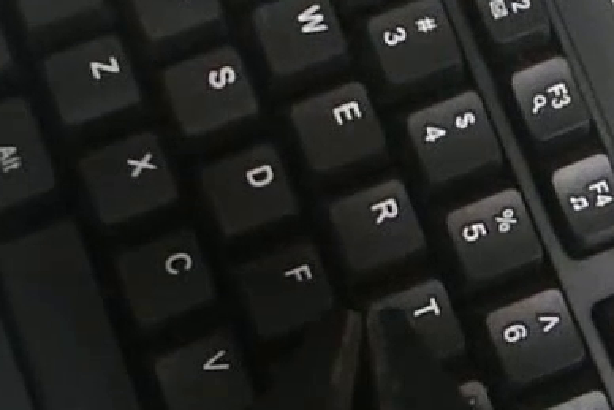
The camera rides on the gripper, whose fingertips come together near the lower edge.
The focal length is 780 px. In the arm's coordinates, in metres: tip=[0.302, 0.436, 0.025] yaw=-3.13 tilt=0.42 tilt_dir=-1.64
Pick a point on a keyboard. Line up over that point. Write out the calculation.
Keyboard: at (212, 79)
Going straight down, the gripper lands at: (356, 387)
Error right in the image: about -0.027 m
Error up in the image: about 0.053 m
Image right, in the arm's axes = (cos(yaw), sin(yaw)) = (cos(-3.13), sin(-3.13)) = (-1.000, -0.012)
Image up, in the arm's axes = (-sin(yaw), cos(yaw)) = (0.012, -1.000)
Move = error right * image right + error up * image up = -0.027 * (-1.000, -0.012) + 0.053 * (0.012, -1.000) = (0.028, -0.053) m
New position = tip + move = (0.302, 0.436) + (0.028, -0.053) = (0.330, 0.383) m
Length of the move = sqrt(0.028^2 + (-0.053)^2) = 0.060 m
Lined up before the move (within 0.02 m)? 0.060 >= 0.02, so no
